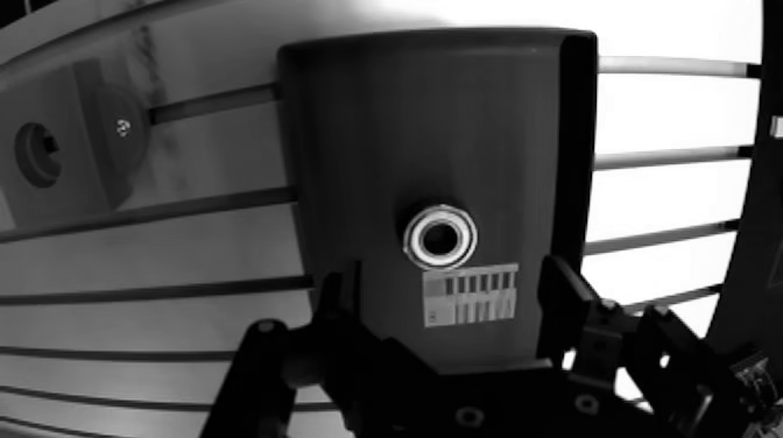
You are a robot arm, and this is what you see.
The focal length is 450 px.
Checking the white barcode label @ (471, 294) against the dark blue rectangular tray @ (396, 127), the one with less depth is the dark blue rectangular tray.
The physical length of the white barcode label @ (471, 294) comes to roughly 2.0 in.
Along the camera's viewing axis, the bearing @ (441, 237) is 8.3 in out.
